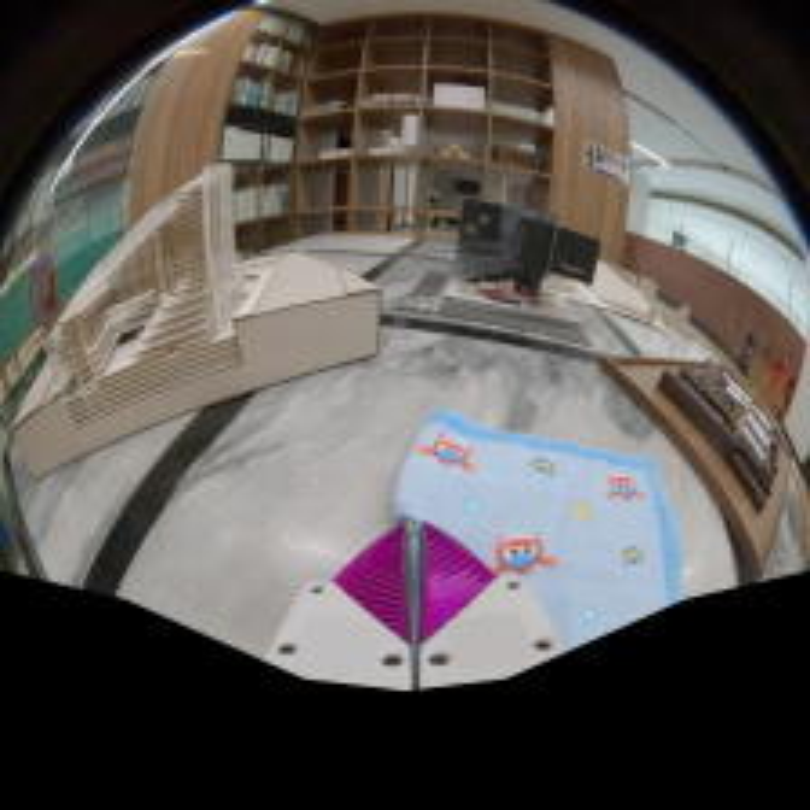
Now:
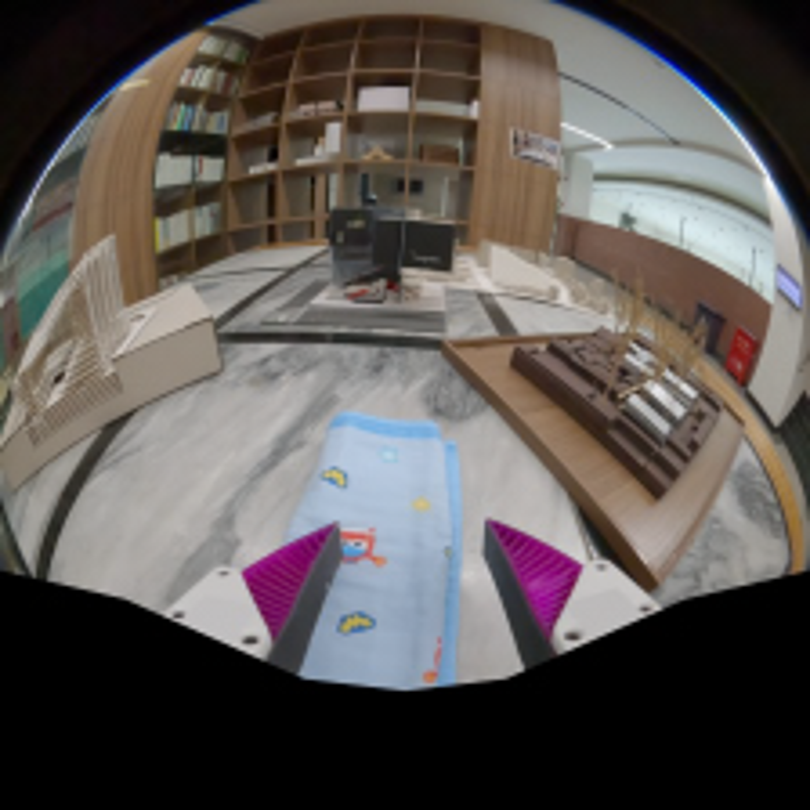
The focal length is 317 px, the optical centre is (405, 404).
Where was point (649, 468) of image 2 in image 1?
[756, 488]
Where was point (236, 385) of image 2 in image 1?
[406, 374]
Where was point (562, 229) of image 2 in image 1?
[621, 244]
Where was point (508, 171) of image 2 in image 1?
[583, 183]
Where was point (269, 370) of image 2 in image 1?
[441, 362]
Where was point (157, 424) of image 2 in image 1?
[302, 415]
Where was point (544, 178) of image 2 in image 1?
[616, 193]
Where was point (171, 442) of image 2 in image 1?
[338, 442]
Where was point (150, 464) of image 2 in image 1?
[309, 472]
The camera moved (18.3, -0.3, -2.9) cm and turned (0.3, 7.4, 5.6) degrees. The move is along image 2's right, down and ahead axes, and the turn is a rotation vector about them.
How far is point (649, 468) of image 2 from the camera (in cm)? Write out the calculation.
Same point in image 1: (756, 488)
Lens distortion: too large to triangulate
Depth ≈ 26.2 cm
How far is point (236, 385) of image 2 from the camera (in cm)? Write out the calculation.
Same point in image 1: (406, 374)
Lens distortion: too large to triangulate
Depth ≈ 39.3 cm
